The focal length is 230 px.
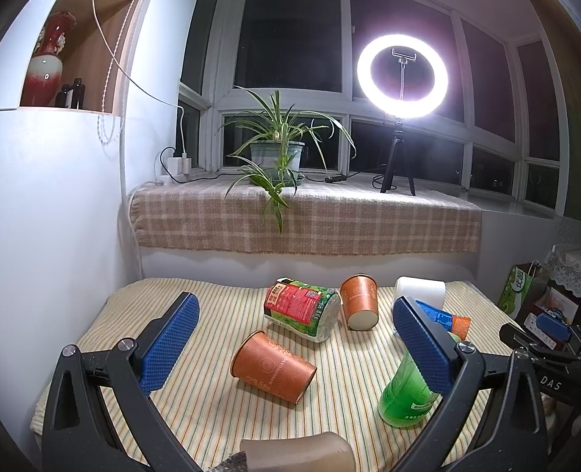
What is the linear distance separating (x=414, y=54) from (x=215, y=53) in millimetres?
1000

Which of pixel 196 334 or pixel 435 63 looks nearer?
pixel 196 334

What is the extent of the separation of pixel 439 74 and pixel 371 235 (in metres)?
0.48

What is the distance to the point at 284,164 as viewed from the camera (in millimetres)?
428

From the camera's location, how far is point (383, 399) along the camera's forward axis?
19.9 cm

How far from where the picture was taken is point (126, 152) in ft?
1.44

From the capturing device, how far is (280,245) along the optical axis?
504mm

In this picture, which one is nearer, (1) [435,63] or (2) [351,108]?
(1) [435,63]

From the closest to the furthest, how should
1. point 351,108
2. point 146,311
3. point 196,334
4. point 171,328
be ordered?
point 171,328 → point 196,334 → point 146,311 → point 351,108

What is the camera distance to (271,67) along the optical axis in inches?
39.60

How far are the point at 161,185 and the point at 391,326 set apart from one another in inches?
25.05

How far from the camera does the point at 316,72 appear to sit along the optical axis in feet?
3.32

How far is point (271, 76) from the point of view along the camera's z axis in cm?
102.4

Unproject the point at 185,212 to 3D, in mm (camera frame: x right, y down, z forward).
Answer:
(-229, -51, 473)

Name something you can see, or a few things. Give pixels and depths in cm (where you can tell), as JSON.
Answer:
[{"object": "checked-cloth sill", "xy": [308, 225], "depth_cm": 48.9}, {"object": "white cup", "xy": [420, 289], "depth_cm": 36.2}, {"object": "red-green cup", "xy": [302, 308], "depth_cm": 31.1}, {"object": "brown cup", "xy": [298, 457]}, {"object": "striped cloth", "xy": [202, 399], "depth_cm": 21.7}, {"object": "green cup", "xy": [408, 391], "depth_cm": 16.7}]

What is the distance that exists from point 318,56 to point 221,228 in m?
1.11

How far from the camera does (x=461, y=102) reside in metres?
1.05

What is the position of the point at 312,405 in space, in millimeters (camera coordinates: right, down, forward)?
(25, 202, 223)
